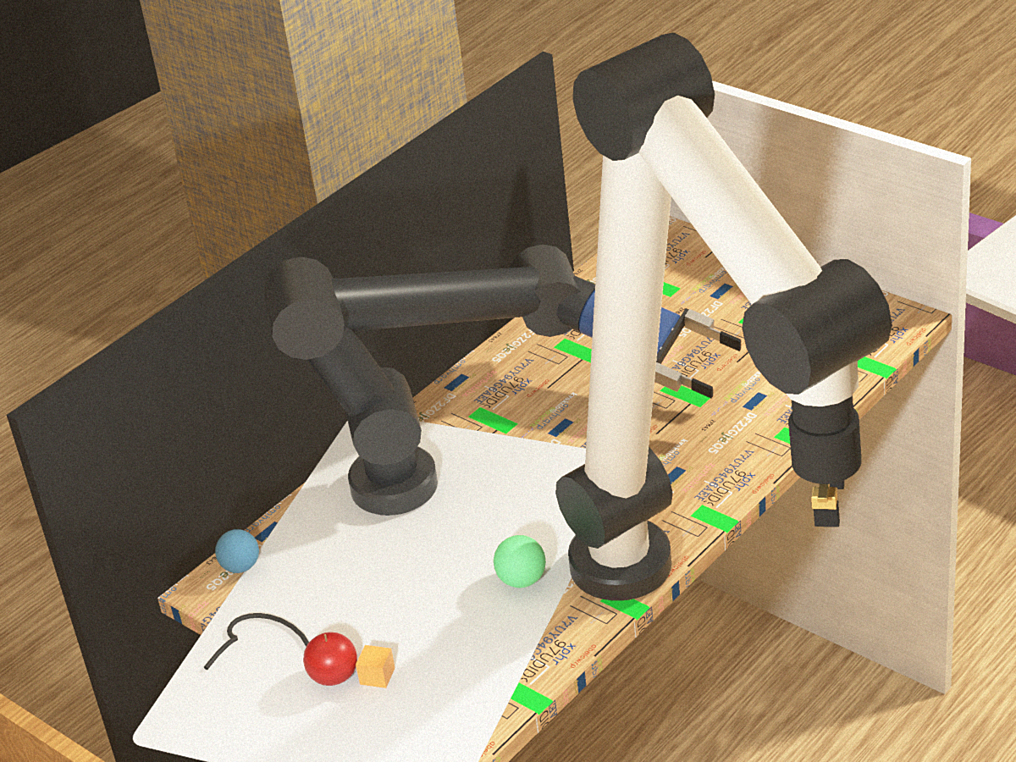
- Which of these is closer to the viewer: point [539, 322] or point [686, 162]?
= point [686, 162]
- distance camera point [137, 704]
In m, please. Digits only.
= 3.04
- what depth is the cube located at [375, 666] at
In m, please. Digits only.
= 2.51
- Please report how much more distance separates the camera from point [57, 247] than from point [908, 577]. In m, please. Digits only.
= 1.50
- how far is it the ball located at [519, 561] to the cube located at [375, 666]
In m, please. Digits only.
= 0.23
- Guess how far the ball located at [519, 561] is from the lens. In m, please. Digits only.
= 2.60
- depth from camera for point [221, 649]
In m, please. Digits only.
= 2.60
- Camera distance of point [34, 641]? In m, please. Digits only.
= 3.81
